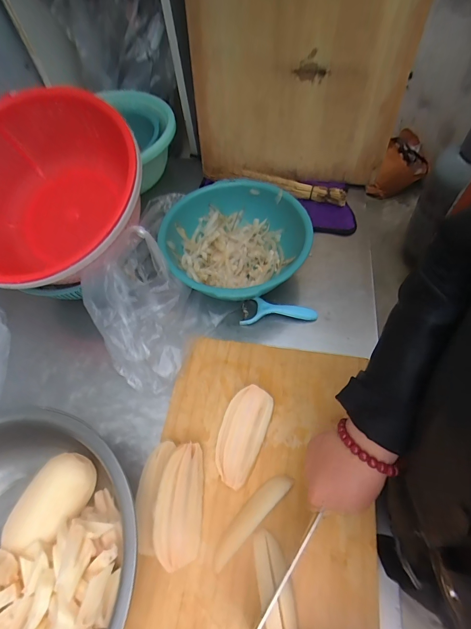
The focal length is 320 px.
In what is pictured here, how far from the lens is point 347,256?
0.703 metres

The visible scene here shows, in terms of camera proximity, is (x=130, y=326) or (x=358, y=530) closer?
(x=358, y=530)

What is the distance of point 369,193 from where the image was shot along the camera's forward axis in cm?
187.4

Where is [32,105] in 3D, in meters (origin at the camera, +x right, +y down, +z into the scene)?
(-0.371, -0.381, 0.603)

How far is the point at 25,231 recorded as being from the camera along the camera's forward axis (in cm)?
66.9

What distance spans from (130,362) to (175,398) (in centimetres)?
9.6

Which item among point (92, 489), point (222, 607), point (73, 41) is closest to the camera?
point (222, 607)

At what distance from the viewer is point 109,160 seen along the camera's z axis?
0.624 metres

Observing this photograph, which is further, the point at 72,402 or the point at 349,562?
the point at 72,402

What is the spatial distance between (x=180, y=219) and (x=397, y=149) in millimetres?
1650

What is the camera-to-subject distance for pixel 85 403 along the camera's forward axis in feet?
1.857

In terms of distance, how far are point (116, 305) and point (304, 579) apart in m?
0.463

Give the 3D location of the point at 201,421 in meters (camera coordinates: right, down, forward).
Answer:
(-0.055, 0.171, 0.515)

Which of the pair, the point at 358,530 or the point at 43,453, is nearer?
the point at 358,530

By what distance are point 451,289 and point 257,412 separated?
0.312m

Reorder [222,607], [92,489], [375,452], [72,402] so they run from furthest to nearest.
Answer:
[72,402], [92,489], [222,607], [375,452]

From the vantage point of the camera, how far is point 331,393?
533 millimetres

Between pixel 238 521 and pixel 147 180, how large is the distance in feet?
2.564

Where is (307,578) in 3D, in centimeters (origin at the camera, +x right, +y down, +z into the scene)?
(9.3, 34.0, 40.8)

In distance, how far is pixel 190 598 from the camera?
0.402 m

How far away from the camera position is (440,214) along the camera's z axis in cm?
132.9

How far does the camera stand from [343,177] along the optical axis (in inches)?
33.04

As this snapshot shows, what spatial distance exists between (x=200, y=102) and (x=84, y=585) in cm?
92.4
